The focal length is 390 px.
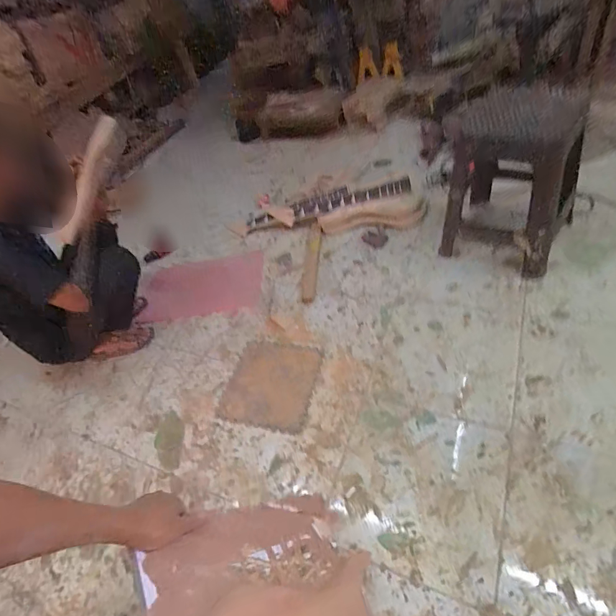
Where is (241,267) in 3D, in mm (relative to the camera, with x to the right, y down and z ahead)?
(-312, -187, 1801)

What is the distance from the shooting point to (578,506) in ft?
2.814

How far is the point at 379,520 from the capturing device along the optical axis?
939mm

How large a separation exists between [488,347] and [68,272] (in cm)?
141.4

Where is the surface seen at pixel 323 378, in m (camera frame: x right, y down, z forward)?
(0.051, 0.225, 1.231)

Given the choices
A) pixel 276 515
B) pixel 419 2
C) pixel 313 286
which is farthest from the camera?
pixel 419 2

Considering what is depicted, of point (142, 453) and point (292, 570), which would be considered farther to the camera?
point (142, 453)

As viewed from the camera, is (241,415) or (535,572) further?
(241,415)

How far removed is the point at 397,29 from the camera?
211.5cm

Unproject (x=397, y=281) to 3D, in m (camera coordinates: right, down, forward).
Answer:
(0.328, -0.096, 1.407)

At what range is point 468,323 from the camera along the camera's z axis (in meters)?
1.211

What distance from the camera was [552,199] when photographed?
112.9 cm

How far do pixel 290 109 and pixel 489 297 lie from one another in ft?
5.232

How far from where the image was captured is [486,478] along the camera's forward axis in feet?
3.068

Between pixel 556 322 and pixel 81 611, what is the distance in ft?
4.951

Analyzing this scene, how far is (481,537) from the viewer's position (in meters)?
0.859

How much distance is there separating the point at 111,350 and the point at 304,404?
33.22 inches

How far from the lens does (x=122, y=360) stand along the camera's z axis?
4.816 feet

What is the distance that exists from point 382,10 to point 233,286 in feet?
5.196

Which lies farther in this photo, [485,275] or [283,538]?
[485,275]

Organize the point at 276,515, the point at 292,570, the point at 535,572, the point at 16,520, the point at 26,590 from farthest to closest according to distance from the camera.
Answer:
the point at 26,590 > the point at 535,572 > the point at 276,515 > the point at 292,570 > the point at 16,520

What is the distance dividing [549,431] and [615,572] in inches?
11.66

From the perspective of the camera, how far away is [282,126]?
235.5 cm
